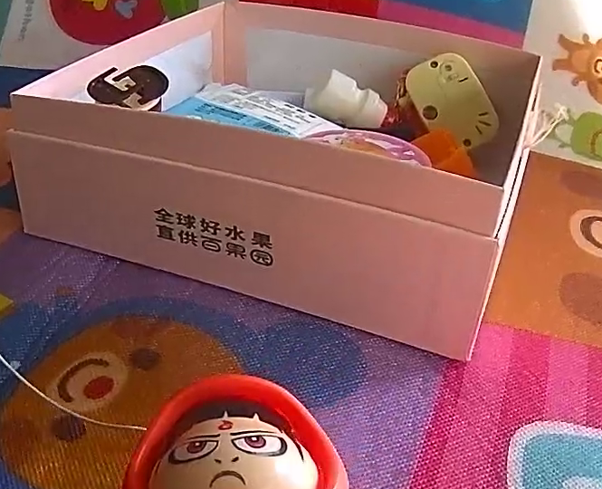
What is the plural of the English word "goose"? Geese
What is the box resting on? The box is resting on a colourful mat with cartoon prints.
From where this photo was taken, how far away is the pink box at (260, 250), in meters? 0.243
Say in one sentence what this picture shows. It shows a pink box full of assorted small items on a bright patterned mat, with a frowning red toy in front.
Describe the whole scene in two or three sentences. An open pink box with dark Chinese writing on its side holds a mix of small items, including something light blue, a white object and a cream-coloured piece with a cat-like face. In front of it is a red-rimmed toy with a frowning face. Everything is on a colourful mat printed with cartoon pictures.
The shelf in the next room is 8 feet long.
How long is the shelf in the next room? The shelf in the next room is 8 feet long.
